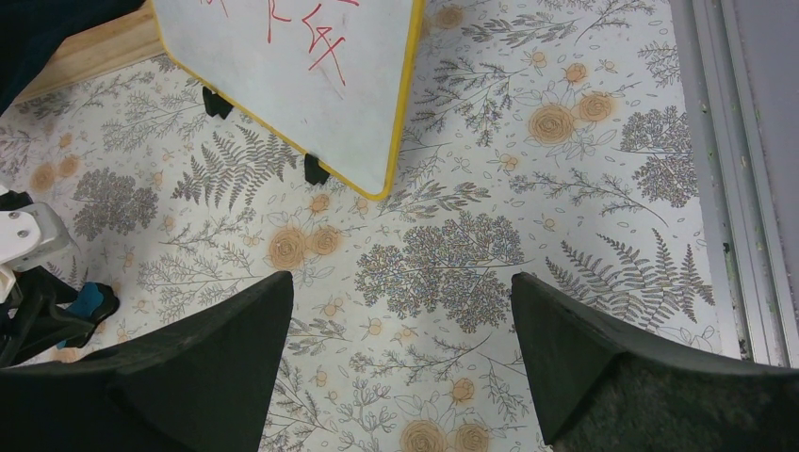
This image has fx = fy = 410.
[request] How much does the wrist need to advance for the fingertips to be even with the board located at (306, 60), in millimeters? Format: JSON
[reply] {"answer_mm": 226}
[request] Give the lateral move that would center the gripper on the board located at (306, 60). Answer in millimeters. Format: JSON Count right as positive.
[reply] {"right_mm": -77}
[request] How far sideways must you move the gripper to be aligned with the yellow strip located at (412, 37), in millimeters? Format: JSON Positive means right.
[reply] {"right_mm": 5}
[request] the depth at the yellow strip located at (412, 37), in millimeters? Format: JSON
[reply] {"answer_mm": 250}
